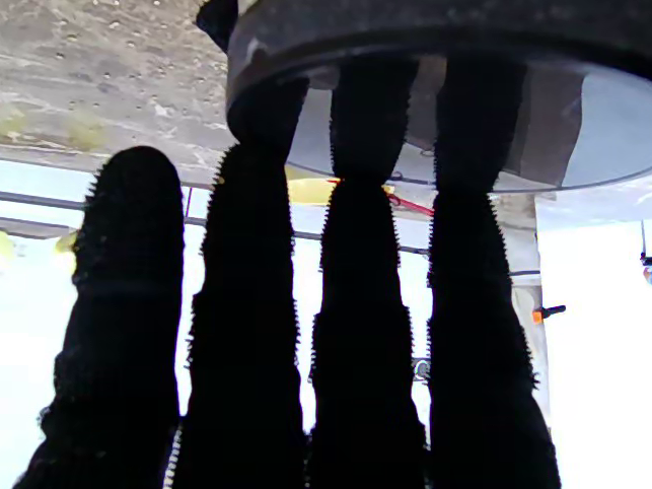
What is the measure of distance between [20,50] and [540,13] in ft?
0.937

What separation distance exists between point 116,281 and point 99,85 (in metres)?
0.267

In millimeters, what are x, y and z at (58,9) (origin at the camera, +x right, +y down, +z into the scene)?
(-115, -102, 242)

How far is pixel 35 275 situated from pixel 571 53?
1.970 ft

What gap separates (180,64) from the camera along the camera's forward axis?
0.957 ft

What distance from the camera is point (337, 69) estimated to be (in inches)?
3.28

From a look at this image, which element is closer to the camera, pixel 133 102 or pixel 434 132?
pixel 434 132

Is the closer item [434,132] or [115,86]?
[434,132]

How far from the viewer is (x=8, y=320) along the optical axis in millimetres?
561

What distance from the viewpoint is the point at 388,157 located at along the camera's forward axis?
114 mm

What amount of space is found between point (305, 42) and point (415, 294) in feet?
2.544

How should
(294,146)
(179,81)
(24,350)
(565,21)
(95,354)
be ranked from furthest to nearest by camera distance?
(24,350)
(179,81)
(294,146)
(95,354)
(565,21)

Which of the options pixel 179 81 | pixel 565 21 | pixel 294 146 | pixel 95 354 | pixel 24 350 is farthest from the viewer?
pixel 24 350

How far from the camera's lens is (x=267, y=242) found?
104 millimetres

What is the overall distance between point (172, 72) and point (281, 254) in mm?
234

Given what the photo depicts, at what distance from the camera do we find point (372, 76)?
0.276ft

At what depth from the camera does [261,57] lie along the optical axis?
8.8 centimetres

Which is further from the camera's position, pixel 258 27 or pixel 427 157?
pixel 427 157

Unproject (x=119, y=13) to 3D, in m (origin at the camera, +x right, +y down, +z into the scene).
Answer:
(-0.090, -0.102, 0.244)

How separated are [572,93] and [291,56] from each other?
0.144 ft

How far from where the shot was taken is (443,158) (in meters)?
0.112

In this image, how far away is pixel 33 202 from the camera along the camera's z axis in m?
0.566

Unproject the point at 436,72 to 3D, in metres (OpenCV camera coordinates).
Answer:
(0.017, -0.026, 0.081)
